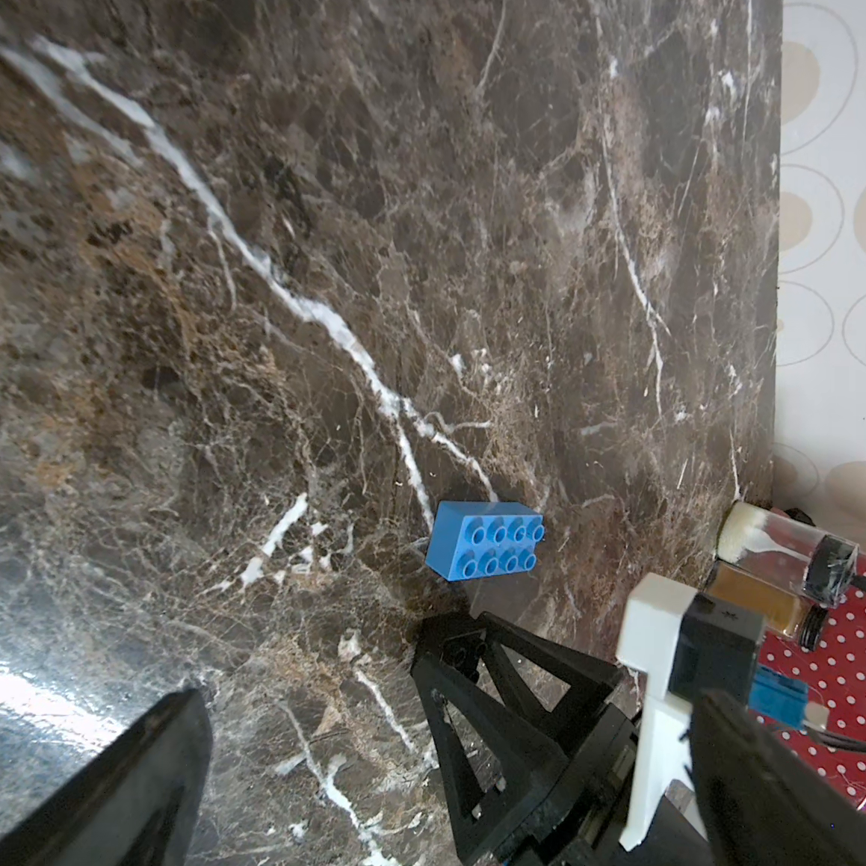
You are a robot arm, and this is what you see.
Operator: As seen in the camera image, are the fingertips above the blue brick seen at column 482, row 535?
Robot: no
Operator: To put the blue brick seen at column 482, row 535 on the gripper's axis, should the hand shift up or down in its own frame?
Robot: down
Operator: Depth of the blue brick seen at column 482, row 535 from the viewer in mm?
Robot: 247
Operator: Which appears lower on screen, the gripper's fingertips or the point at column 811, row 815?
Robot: the point at column 811, row 815
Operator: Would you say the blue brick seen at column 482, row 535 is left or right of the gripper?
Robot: right
